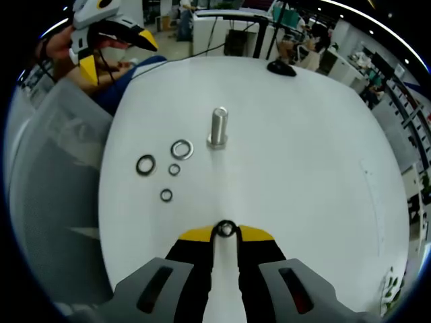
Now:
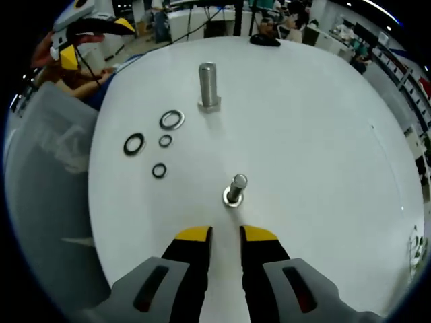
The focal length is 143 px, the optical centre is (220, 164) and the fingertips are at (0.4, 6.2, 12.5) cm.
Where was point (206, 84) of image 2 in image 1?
[216, 127]
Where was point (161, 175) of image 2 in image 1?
[168, 199]
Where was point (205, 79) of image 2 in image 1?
[217, 123]
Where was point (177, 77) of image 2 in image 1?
[191, 102]
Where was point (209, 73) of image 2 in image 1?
[221, 120]
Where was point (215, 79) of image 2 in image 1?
[226, 123]
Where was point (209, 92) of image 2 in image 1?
[218, 134]
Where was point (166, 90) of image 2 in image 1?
[179, 115]
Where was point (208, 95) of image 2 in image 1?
[217, 136]
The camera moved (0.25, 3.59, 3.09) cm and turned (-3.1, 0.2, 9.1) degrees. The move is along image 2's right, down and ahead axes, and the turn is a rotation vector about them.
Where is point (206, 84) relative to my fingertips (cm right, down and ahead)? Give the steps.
In image 1: (216, 127)
Lens distortion: too large to triangulate
Depth by eye ≈ 14.5 cm
Right of the camera ≈ -1.6 cm
Down from the camera ≈ -9.2 cm
Offset = (right, down, depth) - fingertips = (-1.6, -9.2, 14.5) - (0.4, 6.2, 12.5) = (-2.0, -15.4, 2.0) cm
If I closed now, would that point be between the fingertips? no
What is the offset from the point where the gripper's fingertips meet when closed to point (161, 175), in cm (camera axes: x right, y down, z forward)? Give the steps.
In image 1: (168, 199)
Lens distortion: too large to triangulate
Depth by eye ≈ 14.7 cm
Right of the camera ≈ -6.4 cm
Down from the camera ≈ 1.2 cm
Offset = (right, down, depth) - fingertips = (-6.4, 1.2, 14.7) - (0.4, 6.2, 12.5) = (-6.8, -5.0, 2.2) cm
If I closed now, would that point be between the fingertips? no
